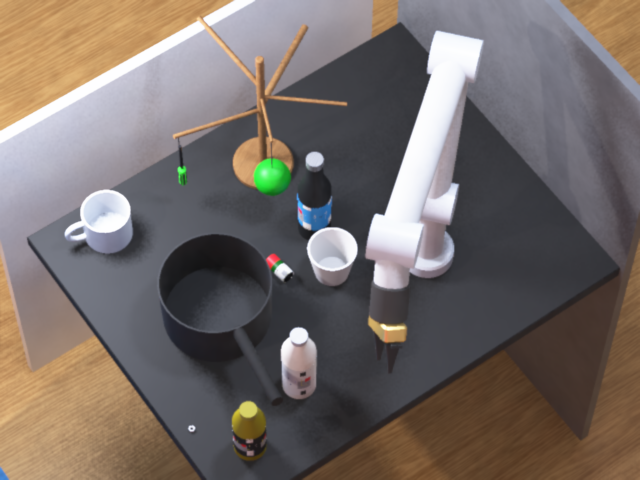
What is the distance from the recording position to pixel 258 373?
3611 millimetres

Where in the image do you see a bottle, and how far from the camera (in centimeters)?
[299,365], 362.5 centimeters

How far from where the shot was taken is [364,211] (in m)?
3.929

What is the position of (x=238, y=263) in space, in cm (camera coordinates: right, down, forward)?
(-14.6, 4.2, 383.9)

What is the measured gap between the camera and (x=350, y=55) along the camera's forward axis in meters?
4.106

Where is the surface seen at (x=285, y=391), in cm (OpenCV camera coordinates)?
(-6.0, 26.4, 373.7)

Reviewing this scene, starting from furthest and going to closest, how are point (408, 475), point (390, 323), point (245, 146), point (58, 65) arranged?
point (58, 65)
point (408, 475)
point (245, 146)
point (390, 323)

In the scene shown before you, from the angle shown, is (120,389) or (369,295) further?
(120,389)

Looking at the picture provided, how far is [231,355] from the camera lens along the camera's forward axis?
12.326 ft

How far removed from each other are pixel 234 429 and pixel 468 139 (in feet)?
2.551

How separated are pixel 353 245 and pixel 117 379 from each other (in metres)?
0.937

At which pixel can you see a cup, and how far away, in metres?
(332,255), 3.872 metres

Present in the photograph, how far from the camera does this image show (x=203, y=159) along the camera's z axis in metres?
3.984

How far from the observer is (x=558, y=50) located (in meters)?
3.630

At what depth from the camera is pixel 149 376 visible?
375.5cm

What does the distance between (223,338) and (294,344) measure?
159 mm

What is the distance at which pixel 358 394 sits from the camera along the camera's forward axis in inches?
147.21

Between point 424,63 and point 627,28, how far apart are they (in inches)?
42.39

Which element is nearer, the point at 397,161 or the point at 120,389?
the point at 397,161
